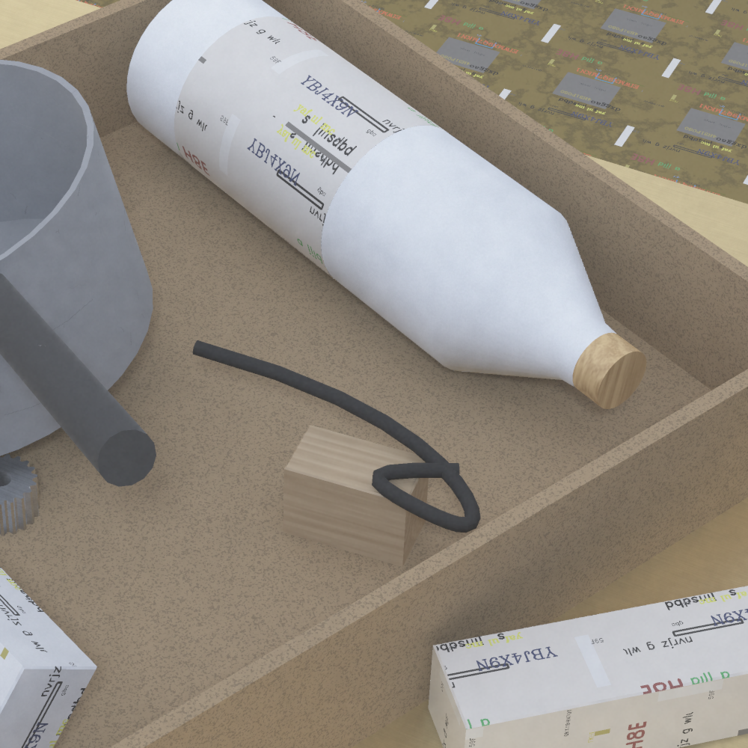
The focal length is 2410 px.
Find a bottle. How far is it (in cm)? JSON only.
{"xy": [377, 196], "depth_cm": 110.0}
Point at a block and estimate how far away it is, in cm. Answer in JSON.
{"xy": [348, 497], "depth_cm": 101.6}
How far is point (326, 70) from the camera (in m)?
1.155
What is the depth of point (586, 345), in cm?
105.8
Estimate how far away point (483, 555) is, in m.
0.949
